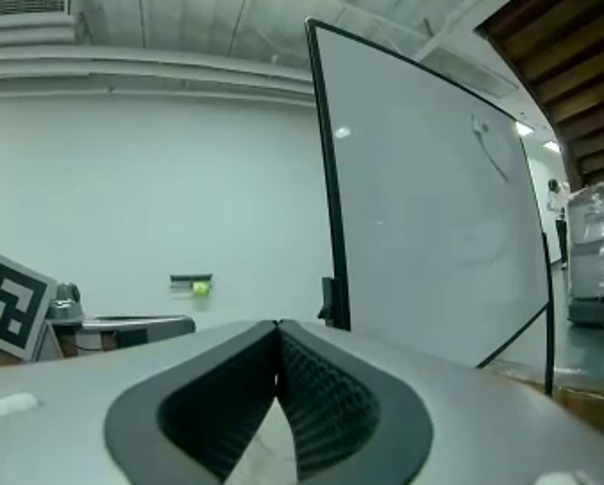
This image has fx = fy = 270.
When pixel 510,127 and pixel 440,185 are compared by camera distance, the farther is pixel 510,127.
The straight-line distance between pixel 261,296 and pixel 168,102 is 1.74m.
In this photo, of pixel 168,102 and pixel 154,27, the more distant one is pixel 168,102.
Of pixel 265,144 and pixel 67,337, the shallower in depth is pixel 67,337.
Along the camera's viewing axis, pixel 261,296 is 2.06m out.
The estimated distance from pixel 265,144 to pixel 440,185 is 1.80m.
